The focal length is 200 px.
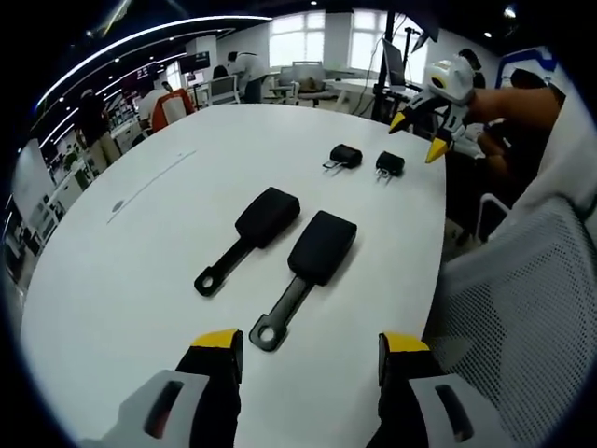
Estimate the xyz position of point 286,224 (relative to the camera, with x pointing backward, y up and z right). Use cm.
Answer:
(-23.9, 1.8, -2.5)

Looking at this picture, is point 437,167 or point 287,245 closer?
point 287,245

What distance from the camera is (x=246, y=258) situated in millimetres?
215

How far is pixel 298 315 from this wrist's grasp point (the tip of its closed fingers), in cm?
6.4

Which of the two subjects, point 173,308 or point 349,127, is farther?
point 349,127

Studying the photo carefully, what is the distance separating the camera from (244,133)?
448 mm

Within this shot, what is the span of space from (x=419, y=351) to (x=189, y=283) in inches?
8.71

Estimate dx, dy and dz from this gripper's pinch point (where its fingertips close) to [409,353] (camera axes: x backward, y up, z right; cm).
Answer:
(4.2, 0.4, 4.5)

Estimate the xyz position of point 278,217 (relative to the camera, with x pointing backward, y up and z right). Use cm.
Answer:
(-22.4, 2.4, -3.3)

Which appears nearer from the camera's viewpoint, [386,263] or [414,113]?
[386,263]

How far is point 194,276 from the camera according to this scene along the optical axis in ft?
0.65

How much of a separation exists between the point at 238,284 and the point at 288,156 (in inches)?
10.53

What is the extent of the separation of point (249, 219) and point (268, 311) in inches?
4.09

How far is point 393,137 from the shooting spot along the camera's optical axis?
466mm

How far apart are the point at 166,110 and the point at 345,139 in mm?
1538

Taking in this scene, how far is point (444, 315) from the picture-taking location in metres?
0.17

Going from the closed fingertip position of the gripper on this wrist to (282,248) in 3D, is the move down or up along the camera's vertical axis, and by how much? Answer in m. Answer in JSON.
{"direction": "up", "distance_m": 0.047}

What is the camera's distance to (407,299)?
0.19 m

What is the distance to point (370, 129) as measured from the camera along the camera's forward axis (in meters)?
0.49

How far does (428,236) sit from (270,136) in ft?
1.31

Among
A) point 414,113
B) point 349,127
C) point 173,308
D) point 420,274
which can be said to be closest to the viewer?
point 173,308

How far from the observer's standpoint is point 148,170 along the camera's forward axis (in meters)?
0.36

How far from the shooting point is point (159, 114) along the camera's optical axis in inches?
38.70

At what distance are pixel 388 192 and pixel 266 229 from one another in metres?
0.21

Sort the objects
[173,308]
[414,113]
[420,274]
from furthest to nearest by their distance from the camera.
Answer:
[414,113]
[420,274]
[173,308]

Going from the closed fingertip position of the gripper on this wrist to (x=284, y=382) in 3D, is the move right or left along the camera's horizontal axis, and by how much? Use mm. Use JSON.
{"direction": "left", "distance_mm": 23}

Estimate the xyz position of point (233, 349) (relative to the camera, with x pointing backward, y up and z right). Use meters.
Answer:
(-0.080, -0.053, -0.035)
